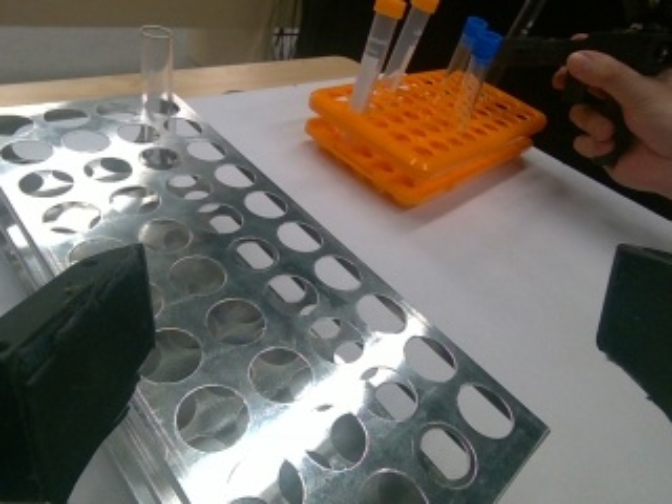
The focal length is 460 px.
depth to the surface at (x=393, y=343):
15.8 cm.
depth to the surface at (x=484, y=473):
13.0 cm.
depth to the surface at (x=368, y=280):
17.8 cm.
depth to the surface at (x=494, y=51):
31.1 cm.
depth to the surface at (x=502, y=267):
33.9 cm.
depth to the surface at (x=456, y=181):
38.7 cm.
